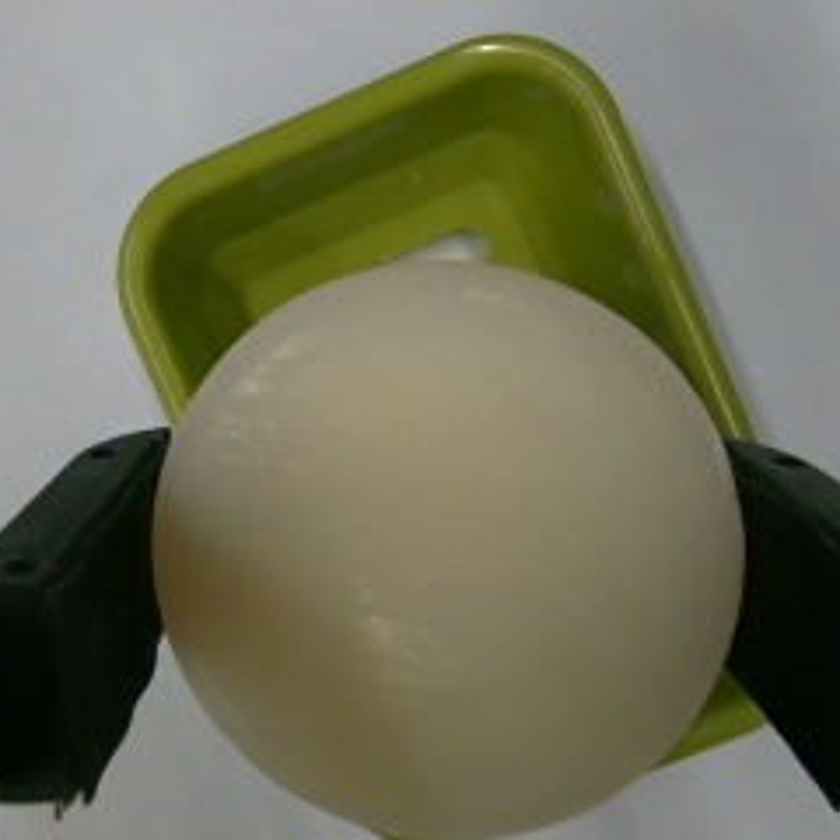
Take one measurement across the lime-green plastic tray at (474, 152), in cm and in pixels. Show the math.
Actual size ≈ 9.2 cm
Edges: (132, 223), (670, 237)
Size in pixels = sqrt((670 - 132)^2 + (237 - 223)^2) = 538 px
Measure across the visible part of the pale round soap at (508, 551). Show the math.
Actual size ≈ 6.2 cm
Edges: (155, 551), (740, 551)
Size in pixels = 740 - 155 = 585 px
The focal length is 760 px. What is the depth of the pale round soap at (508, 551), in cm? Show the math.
Distance = focal length * actual size / size in pixels = 760 * 6.2 / 585 = 8.1 cm
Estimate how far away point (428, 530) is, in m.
0.076
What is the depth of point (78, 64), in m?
0.167
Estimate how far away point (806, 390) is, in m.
0.161
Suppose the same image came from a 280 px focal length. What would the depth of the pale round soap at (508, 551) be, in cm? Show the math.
Distance = focal length * actual size / size in pixels = 280 * 6.2 / 585 = 3.0 cm
